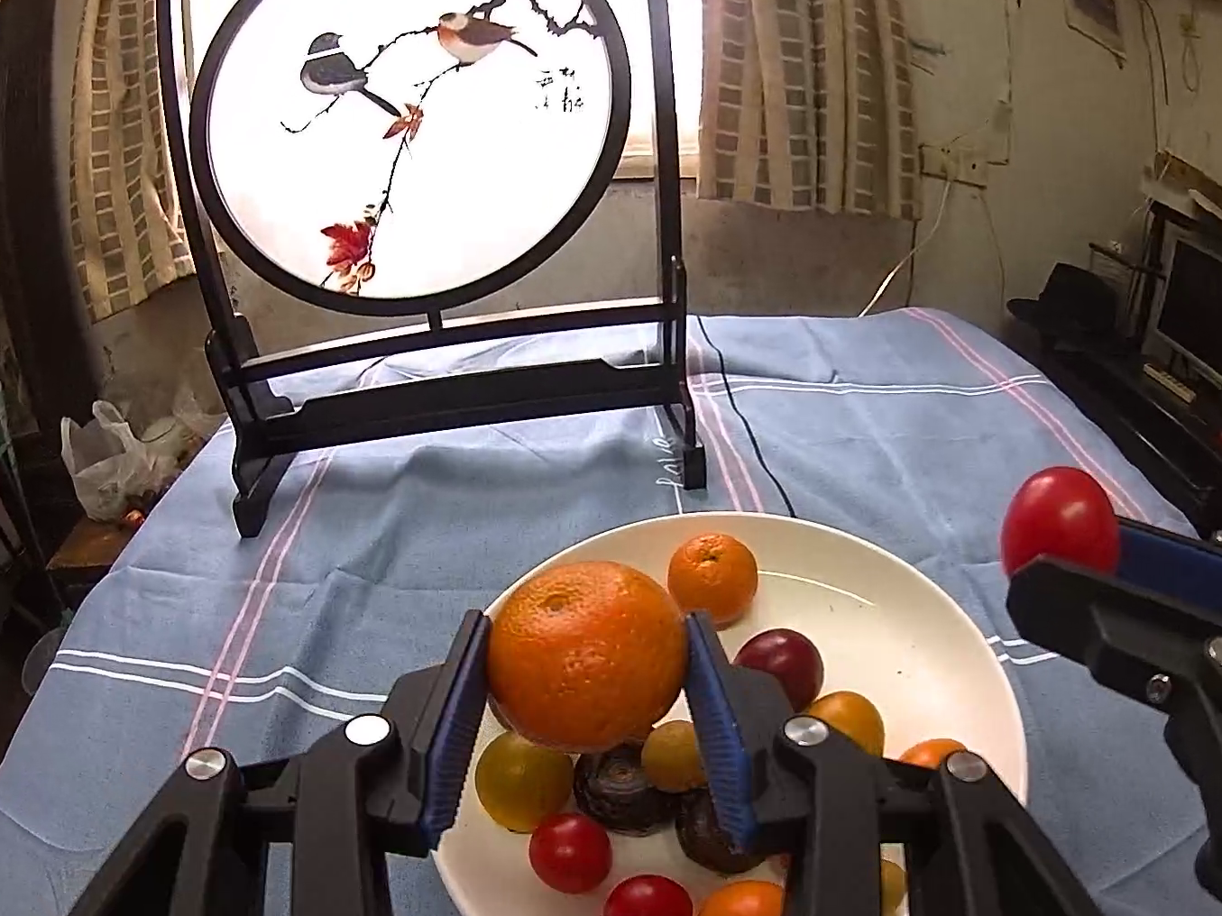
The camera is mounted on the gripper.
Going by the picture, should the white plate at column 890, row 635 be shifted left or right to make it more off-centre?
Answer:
right
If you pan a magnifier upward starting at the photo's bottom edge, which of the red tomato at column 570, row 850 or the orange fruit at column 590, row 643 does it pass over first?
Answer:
the red tomato
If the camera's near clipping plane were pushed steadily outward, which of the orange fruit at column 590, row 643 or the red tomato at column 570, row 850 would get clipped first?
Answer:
the orange fruit
